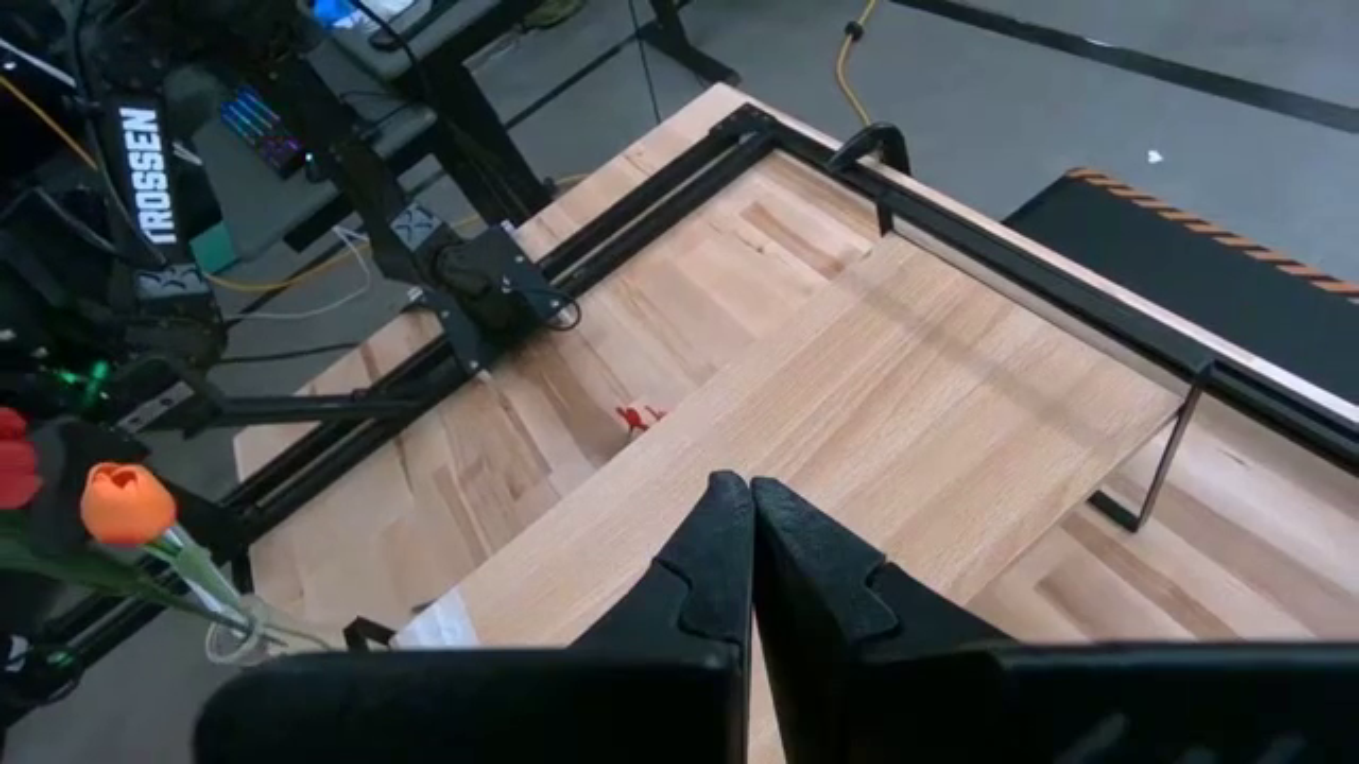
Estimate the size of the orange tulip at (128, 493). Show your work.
Physical size ≈ 3.9 cm
Opposite edges: (128, 465), (128, 544)
Size in the image = 544 − 465 = 79 px
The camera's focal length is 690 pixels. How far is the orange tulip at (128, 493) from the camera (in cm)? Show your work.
Depth = focal length × physical size ÷ size in the image = 690 × 3.9 ÷ 79 = 34.1 cm
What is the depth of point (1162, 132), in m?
1.761
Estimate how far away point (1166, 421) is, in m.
0.322
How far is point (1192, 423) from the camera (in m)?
0.455
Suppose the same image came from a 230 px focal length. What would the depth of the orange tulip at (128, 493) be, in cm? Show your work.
Depth = focal length × physical size ÷ size in the image = 230 × 3.9 ÷ 79 = 11.4 cm
